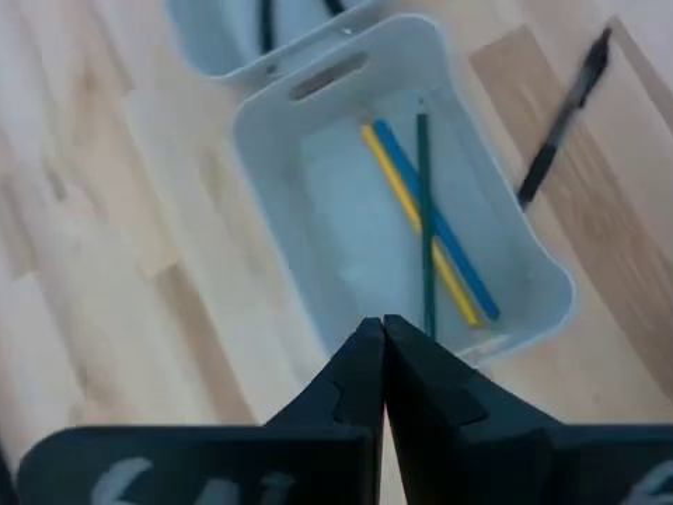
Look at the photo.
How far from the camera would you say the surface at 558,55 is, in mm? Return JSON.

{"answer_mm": 314}

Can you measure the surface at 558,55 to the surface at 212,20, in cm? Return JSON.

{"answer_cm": 26.2}

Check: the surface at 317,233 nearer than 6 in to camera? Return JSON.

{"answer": false}

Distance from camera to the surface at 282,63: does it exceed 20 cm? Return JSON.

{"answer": true}

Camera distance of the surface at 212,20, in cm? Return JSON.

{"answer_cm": 36.2}

